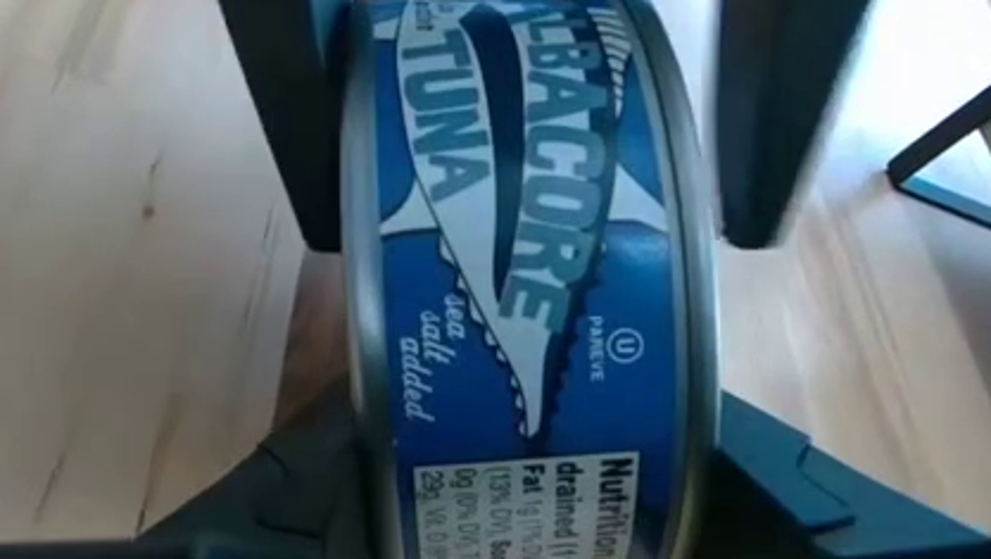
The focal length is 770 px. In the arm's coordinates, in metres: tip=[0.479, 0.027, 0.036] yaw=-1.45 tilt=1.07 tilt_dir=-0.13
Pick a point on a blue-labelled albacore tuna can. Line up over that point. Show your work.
Blue-labelled albacore tuna can: at (519, 272)
Spot straight below the gripper: (417, 482)
Gap right in the picture ~ -0.020 m (measured in the arm's xy plane; from this camera angle, the point appears right of the landing spot)
Gap up in the picture ~ -0.011 m (measured in the arm's xy plane; from this camera angle, the point appears above the landing spot)
Picture right, in the arm's axes = (cos(yaw), sin(yaw)) = (cos(-1.45), sin(-1.45)) = (0.121, -0.993)
Picture up, in the arm's axes = (-sin(yaw), cos(yaw)) = (0.993, 0.121)
Move = gap right * picture right + gap up * picture up = -0.020 * (0.121, -0.993) + (-0.011) * (0.993, 0.121) = (-0.013, 0.019) m
Goal = tip + move = (0.479, 0.027) + (-0.013, 0.019) = (0.466, 0.046) m
Distance to move = sqrt((-0.013)**2 + 0.019**2) = 0.023 m
Lined up already (within 0.02 m)? 0.023 >= 0.02, so no
